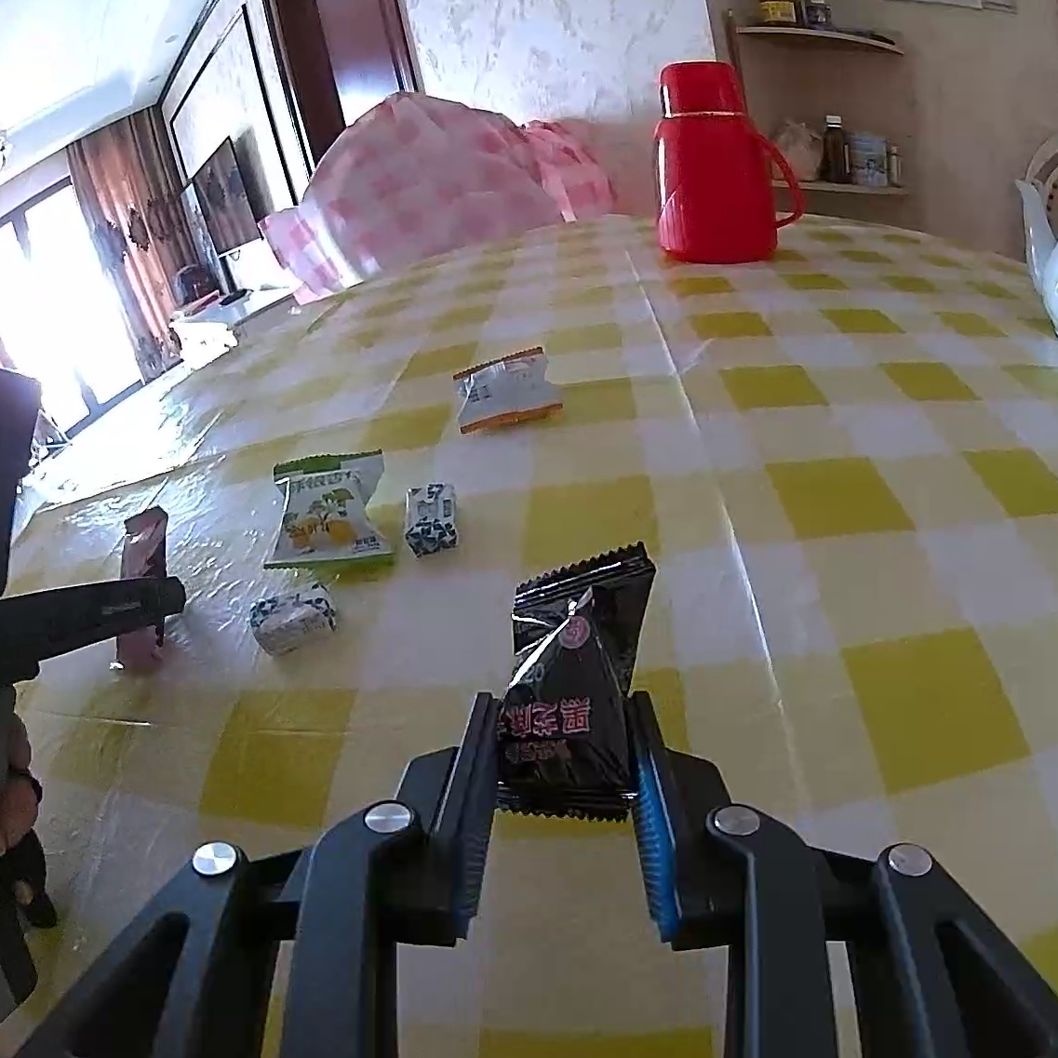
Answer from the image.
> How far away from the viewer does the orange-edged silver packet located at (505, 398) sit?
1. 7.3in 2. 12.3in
2
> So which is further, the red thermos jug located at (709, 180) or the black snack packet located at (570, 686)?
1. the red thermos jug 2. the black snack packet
1
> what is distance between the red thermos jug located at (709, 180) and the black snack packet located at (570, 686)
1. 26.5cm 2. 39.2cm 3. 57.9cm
3
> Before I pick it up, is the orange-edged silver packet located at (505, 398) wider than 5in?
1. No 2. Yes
1
